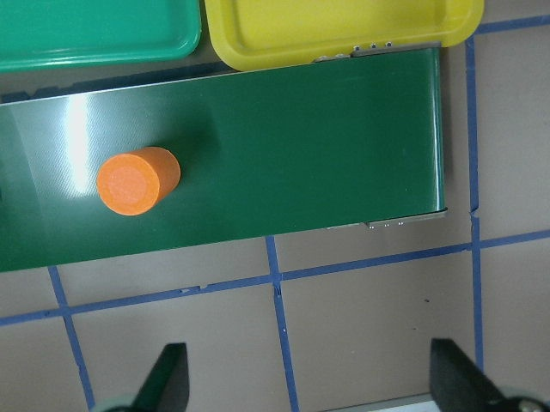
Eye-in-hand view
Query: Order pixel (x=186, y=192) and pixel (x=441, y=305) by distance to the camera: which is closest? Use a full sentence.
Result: Checking pixel (x=186, y=192) against pixel (x=441, y=305), the one with less depth is pixel (x=186, y=192).
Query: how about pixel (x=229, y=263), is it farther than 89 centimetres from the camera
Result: no
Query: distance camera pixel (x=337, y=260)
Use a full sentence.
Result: The z-distance from the camera to pixel (x=337, y=260) is 46.3 centimetres.
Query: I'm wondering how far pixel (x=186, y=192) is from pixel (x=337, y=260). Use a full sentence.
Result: A string stretched from pixel (x=337, y=260) to pixel (x=186, y=192) would measure 19.7 centimetres.
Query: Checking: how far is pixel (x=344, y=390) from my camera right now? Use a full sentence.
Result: Pixel (x=344, y=390) appears at a camera distance of 50.6 centimetres.
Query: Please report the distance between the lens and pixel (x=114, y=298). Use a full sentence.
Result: From the lens, pixel (x=114, y=298) is about 45.8 centimetres away.
